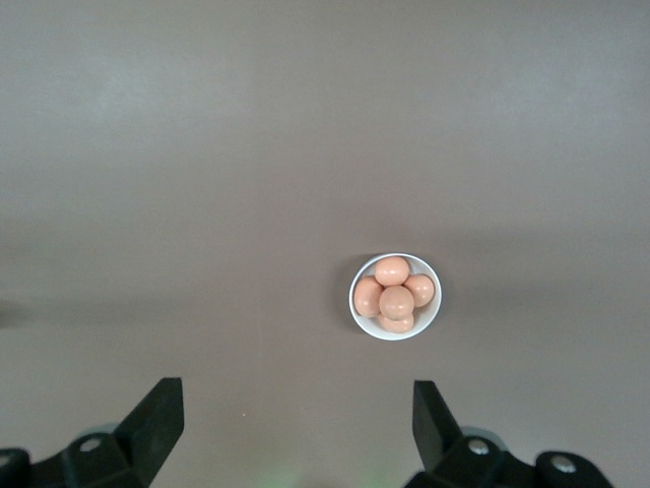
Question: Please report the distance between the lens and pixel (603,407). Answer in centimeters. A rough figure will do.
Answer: 60 cm

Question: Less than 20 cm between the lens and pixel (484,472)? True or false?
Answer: true

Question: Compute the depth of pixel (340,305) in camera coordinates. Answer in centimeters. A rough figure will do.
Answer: 56 cm

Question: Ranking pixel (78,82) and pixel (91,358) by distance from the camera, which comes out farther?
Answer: pixel (91,358)

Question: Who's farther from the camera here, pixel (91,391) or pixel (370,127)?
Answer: pixel (91,391)

